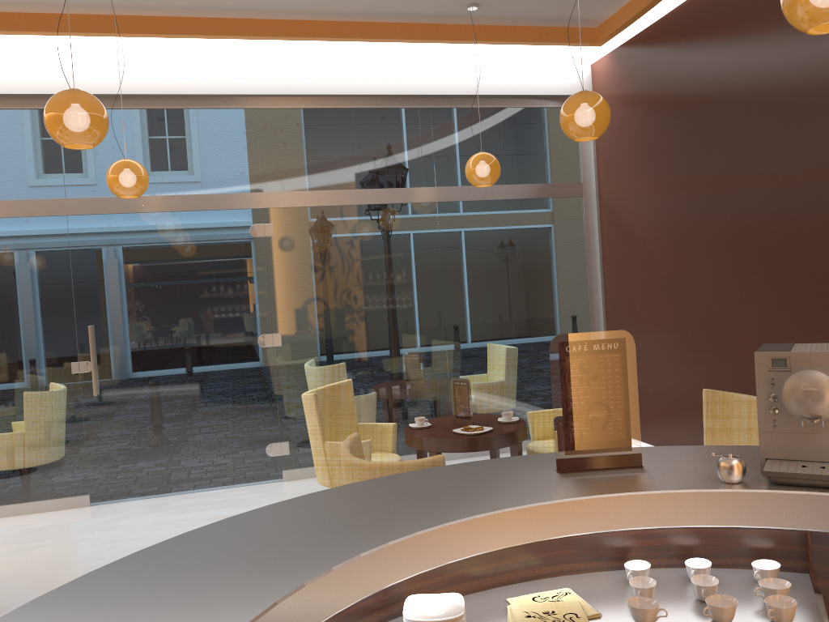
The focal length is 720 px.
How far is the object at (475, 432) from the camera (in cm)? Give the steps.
Opposite edges: (453, 430), (491, 430)
Actual size ~ 26.6 cm
Apparent size = 491 - 453 = 38 px
Distance = focal length * actual size / apparent size = 720 * 26.6 / 38 = 504.0 cm
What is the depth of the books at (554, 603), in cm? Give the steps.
Opposite edges: (508, 613), (601, 613)
Actual size ~ 24.2 cm
Apparent size = 601 - 508 = 93 px
Distance = focal length * actual size / apparent size = 720 * 24.2 / 93 = 187.4 cm
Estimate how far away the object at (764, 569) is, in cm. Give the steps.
Opposite edges: (751, 565), (780, 565)
Actual size ~ 7.8 cm
Apparent size = 780 - 751 = 29 px
Distance = focal length * actual size / apparent size = 720 * 7.8 / 29 = 193.7 cm
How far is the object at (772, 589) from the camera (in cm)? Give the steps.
Opposite edges: (755, 589), (791, 584)
Actual size ~ 9.3 cm
Apparent size = sqrt((791 - 755)**2 + (589 - 584)**2) = 36 px
Distance = focal length * actual size / apparent size = 720 * 9.3 / 36 = 186.0 cm
